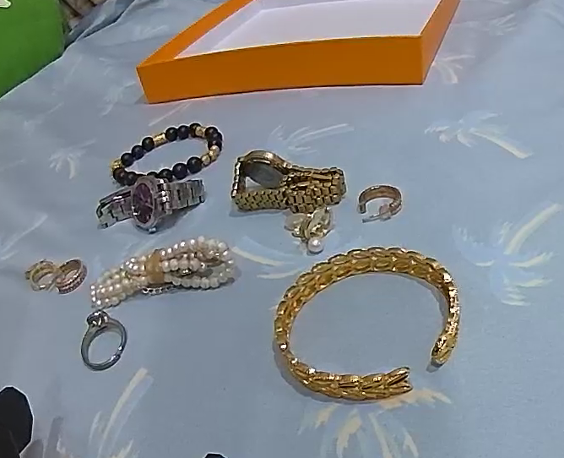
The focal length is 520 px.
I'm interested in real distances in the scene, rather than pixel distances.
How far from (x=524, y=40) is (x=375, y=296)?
25.5 cm

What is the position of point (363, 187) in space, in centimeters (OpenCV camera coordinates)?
(3.5, -1.8, 22.4)

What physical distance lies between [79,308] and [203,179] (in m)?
0.09

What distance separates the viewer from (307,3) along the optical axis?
1.574 ft

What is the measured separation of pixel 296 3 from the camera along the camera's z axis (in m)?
0.48

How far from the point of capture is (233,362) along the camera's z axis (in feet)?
0.55

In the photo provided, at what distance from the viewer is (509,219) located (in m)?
0.19

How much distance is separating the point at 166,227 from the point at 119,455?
4.45 inches

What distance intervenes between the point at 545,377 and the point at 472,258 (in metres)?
0.06

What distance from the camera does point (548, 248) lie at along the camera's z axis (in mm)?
169

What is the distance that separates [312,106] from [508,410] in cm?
21.8

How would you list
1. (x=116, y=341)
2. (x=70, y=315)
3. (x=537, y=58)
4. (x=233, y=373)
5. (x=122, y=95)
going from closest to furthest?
(x=233, y=373)
(x=116, y=341)
(x=70, y=315)
(x=537, y=58)
(x=122, y=95)

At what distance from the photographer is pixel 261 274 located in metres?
0.20

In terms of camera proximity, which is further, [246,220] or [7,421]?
[246,220]

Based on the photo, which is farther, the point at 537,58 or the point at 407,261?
the point at 537,58

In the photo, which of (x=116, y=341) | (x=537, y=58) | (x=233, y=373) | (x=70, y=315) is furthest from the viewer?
(x=537, y=58)

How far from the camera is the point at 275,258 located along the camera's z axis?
202 mm

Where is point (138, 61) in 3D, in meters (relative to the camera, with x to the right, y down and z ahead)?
(-0.143, -0.160, 0.473)

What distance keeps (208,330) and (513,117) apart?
18.2 centimetres

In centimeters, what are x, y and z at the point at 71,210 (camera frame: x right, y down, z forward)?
(-12.2, -1.4, 28.4)

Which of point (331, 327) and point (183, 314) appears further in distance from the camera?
point (183, 314)

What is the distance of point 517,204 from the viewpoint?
19.1cm

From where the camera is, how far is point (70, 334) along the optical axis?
20.1cm
